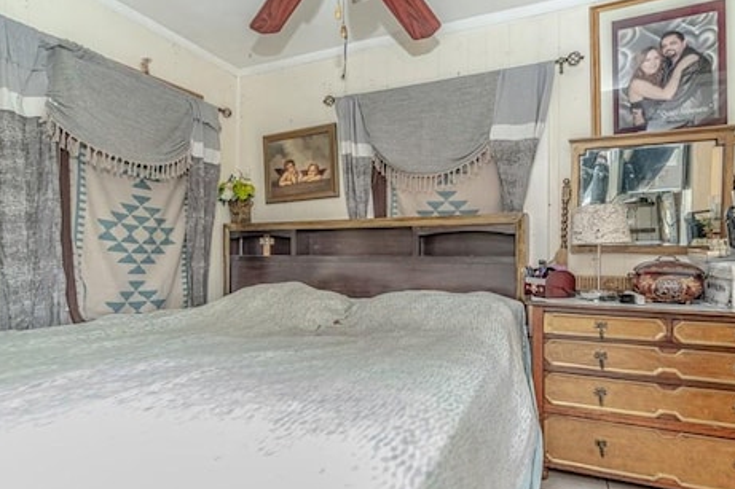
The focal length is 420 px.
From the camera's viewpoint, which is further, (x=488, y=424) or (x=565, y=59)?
(x=565, y=59)

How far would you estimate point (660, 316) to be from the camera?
5.97 feet

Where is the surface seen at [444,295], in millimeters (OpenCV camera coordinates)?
(395, 257, 2156)

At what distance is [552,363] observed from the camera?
200cm

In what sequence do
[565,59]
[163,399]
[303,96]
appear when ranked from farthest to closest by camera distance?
[303,96], [565,59], [163,399]

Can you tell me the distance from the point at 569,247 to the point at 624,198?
383 millimetres

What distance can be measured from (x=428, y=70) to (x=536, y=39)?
0.69 metres

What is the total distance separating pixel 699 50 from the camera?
2159 millimetres

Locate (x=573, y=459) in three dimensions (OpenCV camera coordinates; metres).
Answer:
(0.94, 0.98, 1.96)

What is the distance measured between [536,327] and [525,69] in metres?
1.50

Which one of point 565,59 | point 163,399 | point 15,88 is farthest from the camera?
point 565,59

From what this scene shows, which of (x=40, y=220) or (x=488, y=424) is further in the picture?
(x=40, y=220)

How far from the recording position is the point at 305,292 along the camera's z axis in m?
2.40

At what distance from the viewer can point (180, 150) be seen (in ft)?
8.77

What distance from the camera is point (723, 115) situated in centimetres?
212

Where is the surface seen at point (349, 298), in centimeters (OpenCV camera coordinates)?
(-11, 32, 254)

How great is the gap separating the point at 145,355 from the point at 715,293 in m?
2.41

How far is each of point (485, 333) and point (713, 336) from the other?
943mm

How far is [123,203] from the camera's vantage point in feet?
7.98

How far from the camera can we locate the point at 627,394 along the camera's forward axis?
1872mm

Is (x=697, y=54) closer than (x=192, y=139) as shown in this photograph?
Yes

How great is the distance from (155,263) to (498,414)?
7.19 ft

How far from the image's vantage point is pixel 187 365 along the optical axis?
4.48 feet
